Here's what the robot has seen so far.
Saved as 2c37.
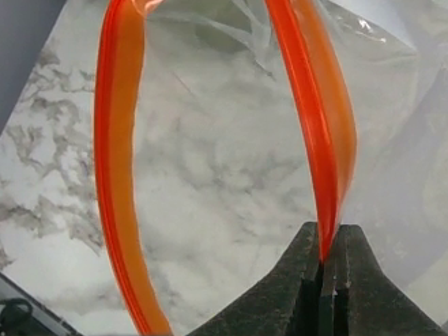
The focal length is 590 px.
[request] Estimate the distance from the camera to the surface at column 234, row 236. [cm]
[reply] 51 cm
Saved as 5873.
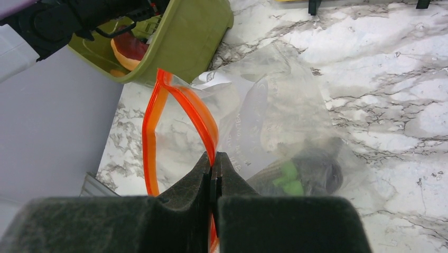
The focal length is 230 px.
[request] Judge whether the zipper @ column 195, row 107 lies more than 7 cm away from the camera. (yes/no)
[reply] yes
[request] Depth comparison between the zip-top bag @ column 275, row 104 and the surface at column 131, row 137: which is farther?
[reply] the surface at column 131, row 137
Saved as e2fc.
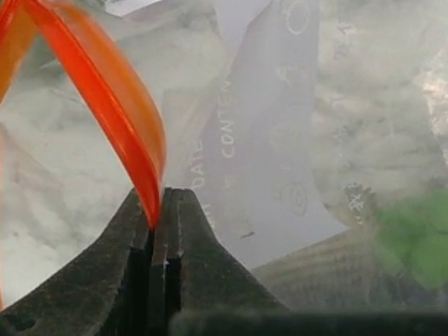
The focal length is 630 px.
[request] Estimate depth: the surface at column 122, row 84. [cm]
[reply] 13 cm
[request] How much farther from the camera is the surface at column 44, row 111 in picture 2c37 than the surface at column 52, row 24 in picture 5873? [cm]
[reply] 41 cm
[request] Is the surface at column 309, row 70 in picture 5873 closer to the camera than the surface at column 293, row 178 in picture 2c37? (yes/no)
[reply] yes
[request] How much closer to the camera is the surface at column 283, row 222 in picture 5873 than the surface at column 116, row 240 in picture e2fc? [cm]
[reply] 8 cm
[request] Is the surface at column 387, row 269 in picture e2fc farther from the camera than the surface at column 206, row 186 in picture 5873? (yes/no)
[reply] yes
